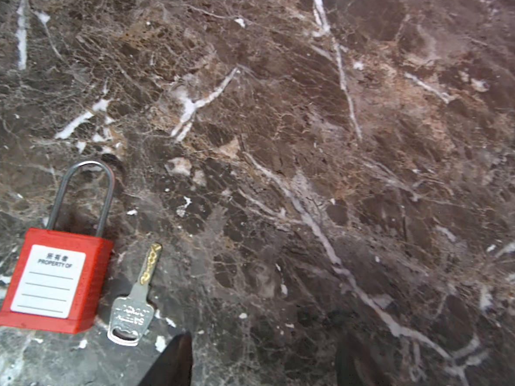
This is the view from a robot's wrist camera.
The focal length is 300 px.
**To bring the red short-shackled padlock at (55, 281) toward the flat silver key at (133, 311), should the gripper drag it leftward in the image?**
No.

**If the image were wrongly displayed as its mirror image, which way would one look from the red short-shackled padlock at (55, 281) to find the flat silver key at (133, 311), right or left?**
Left.

